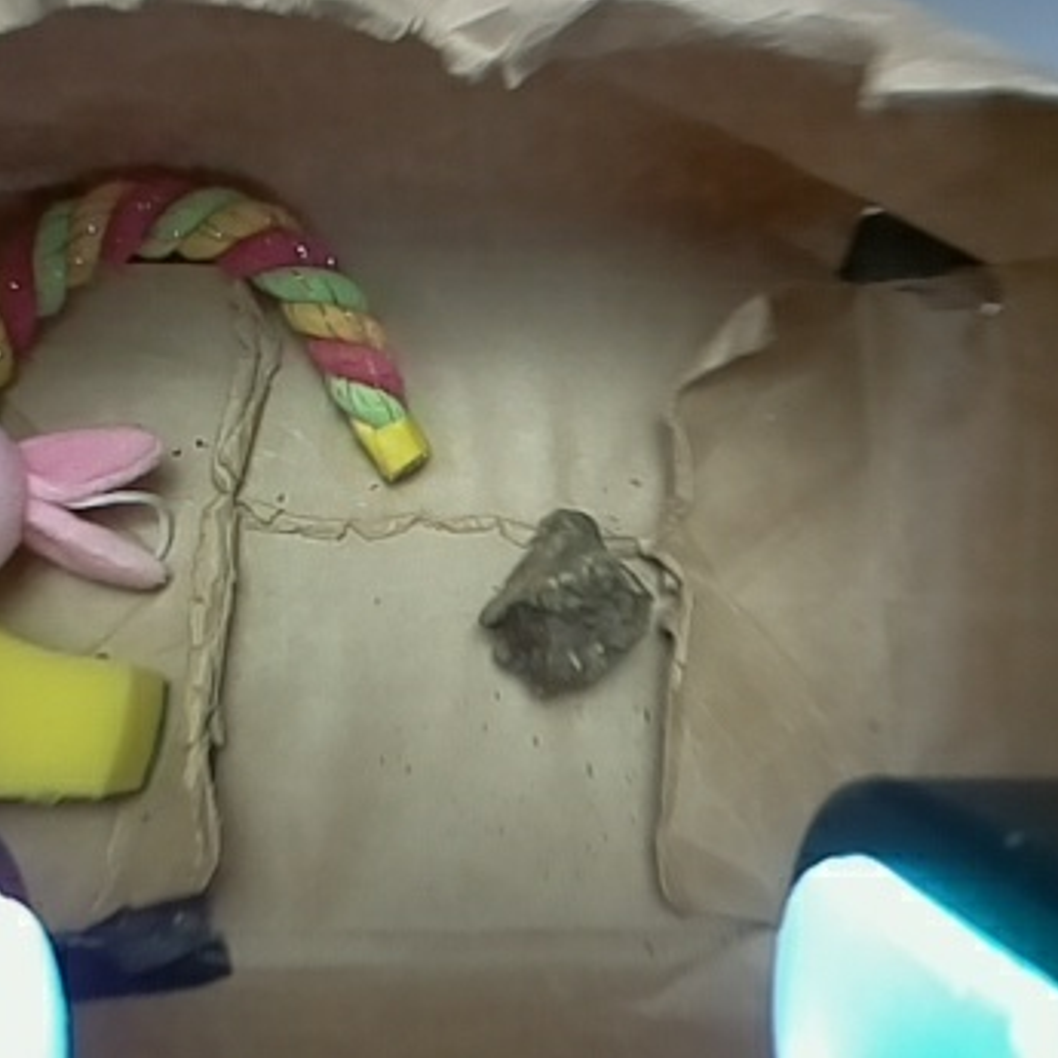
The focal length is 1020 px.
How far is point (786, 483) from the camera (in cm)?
23.9
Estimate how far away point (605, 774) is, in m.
0.228
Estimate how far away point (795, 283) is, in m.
0.244
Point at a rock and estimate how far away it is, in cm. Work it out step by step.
Position in the image: (568, 614)
Endpoints: (519, 566), (614, 662)
Size in the image = √((614 − 519)² + (662 − 566)²) = 135 px
Actual size ≈ 2.9 cm
Distance = focal length × actual size / size in the image = 1020 × 2.9 / 135 = 21.9 cm
